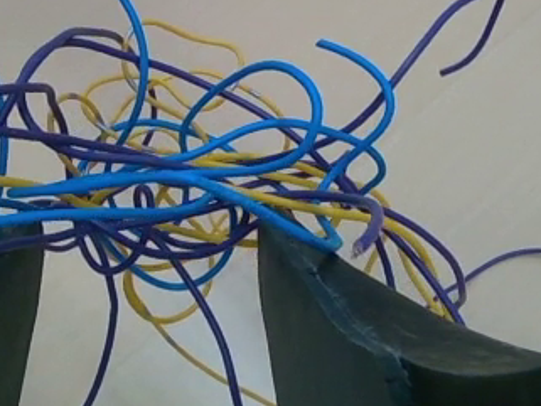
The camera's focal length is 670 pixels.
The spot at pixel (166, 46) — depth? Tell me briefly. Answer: Around 42.0cm.
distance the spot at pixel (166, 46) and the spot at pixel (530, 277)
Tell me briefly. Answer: approx 25.4cm
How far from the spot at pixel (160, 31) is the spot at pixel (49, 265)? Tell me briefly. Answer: ~18.3cm
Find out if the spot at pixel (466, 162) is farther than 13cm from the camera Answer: yes
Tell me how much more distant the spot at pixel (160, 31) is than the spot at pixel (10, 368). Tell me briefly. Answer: The spot at pixel (160, 31) is 31.2cm farther back.
